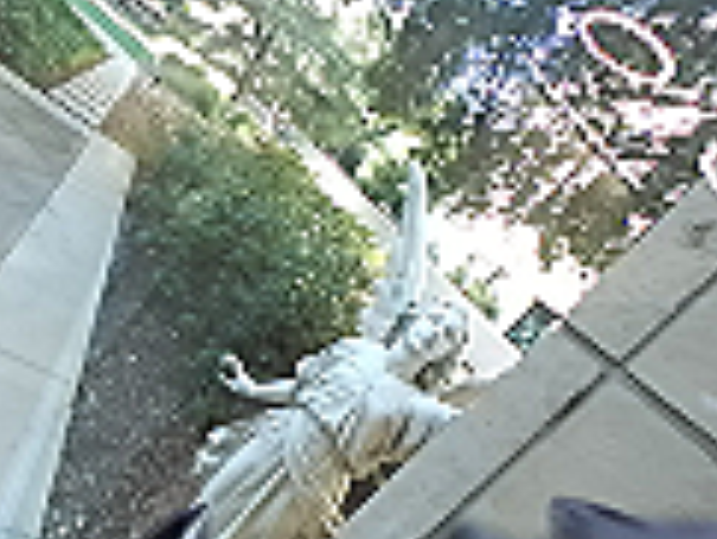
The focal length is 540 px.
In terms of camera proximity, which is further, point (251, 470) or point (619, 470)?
point (251, 470)

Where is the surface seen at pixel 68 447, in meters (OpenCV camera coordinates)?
(-0.943, 0.580, 1.664)

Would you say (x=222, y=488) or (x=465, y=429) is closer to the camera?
(x=465, y=429)

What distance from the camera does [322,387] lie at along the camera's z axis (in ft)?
3.786

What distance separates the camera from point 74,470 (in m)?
1.603

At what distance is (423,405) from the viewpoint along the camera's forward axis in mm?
1113

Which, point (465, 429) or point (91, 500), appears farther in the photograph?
point (91, 500)

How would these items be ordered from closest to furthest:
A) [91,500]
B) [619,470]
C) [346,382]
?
1. [619,470]
2. [346,382]
3. [91,500]

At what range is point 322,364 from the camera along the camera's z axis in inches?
48.19

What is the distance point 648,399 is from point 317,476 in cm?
73.1

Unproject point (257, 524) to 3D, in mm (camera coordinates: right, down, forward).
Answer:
(-207, 525, 1084)

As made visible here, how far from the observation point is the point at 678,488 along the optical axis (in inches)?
20.46

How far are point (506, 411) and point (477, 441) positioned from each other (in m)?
0.049

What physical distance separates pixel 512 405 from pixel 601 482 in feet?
0.376

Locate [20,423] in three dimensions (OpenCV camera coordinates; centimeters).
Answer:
(-107.3, 49.2, 161.5)

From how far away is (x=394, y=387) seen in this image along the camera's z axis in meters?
1.129

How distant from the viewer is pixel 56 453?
162.6cm

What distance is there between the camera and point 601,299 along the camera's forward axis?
2.179ft

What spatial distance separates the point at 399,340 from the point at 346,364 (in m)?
0.137

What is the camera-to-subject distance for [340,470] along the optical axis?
1.140 meters

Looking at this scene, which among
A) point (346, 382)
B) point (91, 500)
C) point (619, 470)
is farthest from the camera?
point (91, 500)

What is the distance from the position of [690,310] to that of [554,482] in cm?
23.5

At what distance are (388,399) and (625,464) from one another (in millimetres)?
561
